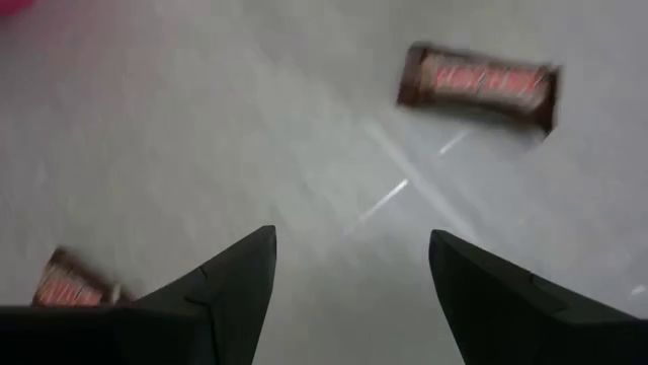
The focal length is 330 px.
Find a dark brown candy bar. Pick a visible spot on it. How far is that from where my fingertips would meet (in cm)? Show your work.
Where the fingertips would meet: pixel (356, 239), depth ≈ 10.9 cm
Dark brown candy bar: pixel (458, 77), depth ≈ 18.7 cm
Forward = object depth - fingertip depth = 18.7 - 10.9 = 7.8 cm
Right of the fingertips ≈ 6.6 cm
Down from the fingertips ≈ -7.9 cm
Total distance = √(forward² + right² + down²) = √(7.8² + 6.6² + (-7.9)²) = 12.9 cm
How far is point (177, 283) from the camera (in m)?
0.067
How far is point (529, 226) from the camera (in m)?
0.180
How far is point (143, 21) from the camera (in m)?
0.261
